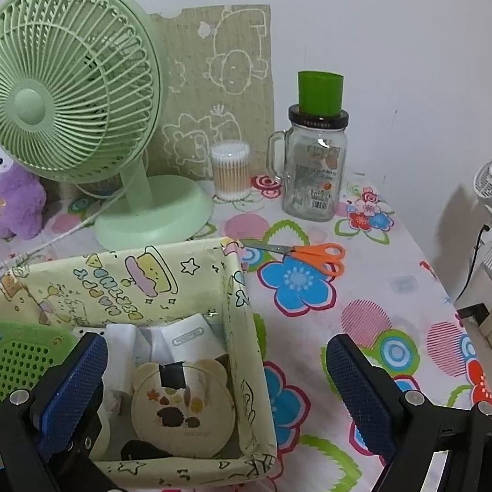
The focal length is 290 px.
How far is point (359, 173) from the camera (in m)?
0.455
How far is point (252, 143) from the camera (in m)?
0.444
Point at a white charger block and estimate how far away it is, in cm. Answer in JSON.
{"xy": [191, 338], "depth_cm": 22.0}
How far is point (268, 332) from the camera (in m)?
0.255
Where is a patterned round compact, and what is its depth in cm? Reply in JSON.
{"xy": [185, 416], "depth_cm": 17.5}
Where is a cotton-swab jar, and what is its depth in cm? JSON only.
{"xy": [230, 155], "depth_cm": 37.6}
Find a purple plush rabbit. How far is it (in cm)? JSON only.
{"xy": [17, 197], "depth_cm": 37.1}
